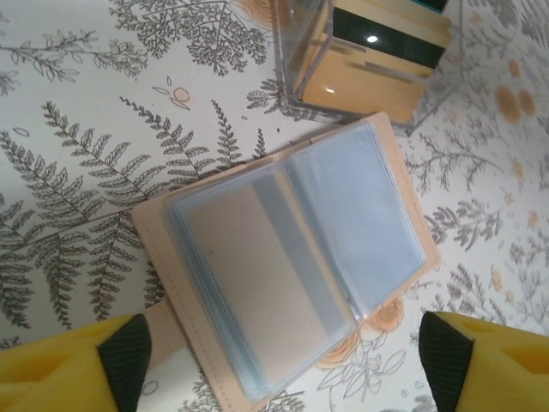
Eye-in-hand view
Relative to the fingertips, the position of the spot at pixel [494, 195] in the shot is higher.
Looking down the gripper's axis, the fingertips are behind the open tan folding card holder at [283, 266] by 6 cm.
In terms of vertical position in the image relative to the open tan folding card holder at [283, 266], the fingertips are further down.
